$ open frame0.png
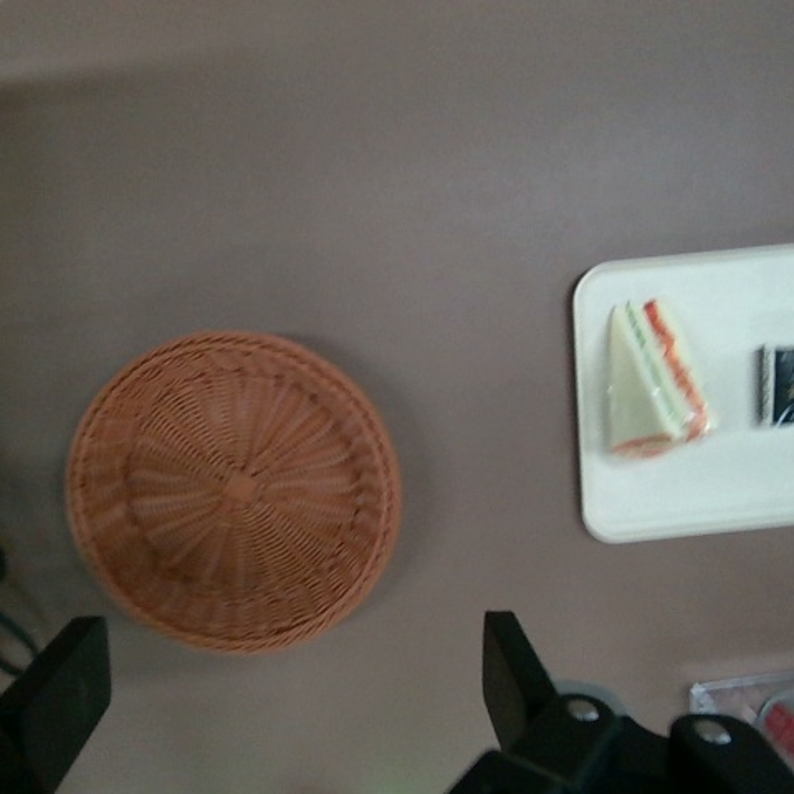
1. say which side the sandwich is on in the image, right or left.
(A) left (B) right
(B) right
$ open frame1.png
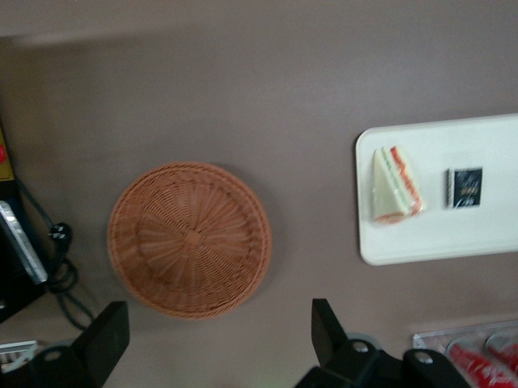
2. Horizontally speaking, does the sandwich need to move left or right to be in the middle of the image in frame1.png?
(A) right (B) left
(B) left
